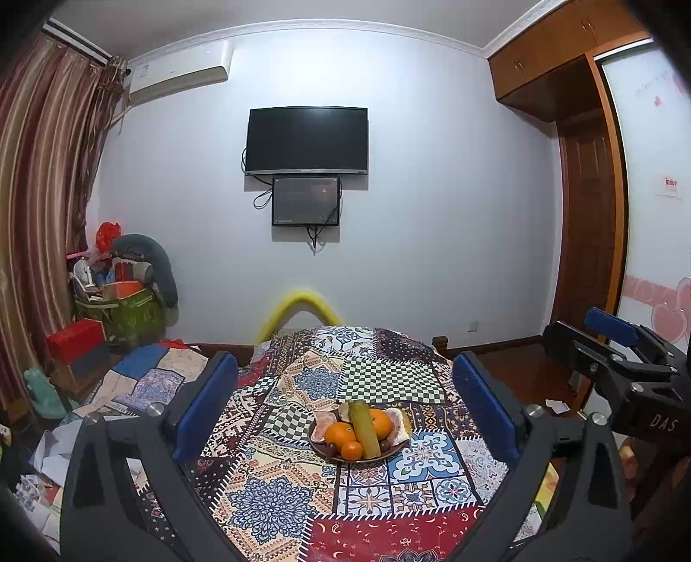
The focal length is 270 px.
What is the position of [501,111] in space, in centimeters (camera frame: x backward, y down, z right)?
(-150.4, -130.6, 120.9)

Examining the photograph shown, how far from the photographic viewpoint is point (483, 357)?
1.82 metres

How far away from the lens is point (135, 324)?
3.851 ft

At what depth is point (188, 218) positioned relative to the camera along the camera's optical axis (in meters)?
1.46

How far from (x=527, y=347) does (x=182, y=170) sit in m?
3.04

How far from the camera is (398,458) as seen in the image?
38.3 cm

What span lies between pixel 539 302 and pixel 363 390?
207.9 centimetres

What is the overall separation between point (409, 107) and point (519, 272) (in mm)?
1482

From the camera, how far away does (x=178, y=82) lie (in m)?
1.17

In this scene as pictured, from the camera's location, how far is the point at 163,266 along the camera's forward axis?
1390 mm

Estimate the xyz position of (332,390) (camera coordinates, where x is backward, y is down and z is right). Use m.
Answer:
(-0.622, 0.278, -0.033)

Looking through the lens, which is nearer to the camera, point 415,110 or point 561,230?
point 415,110

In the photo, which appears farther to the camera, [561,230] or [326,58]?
[561,230]

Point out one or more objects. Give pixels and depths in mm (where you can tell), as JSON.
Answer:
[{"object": "patchwork cloth", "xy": [276, 501], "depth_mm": 278}, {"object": "wooden wardrobe", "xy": [587, 203]}]

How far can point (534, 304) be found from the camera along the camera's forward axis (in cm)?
188.1

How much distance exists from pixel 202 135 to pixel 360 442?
5.975 feet

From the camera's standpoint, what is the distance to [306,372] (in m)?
0.68
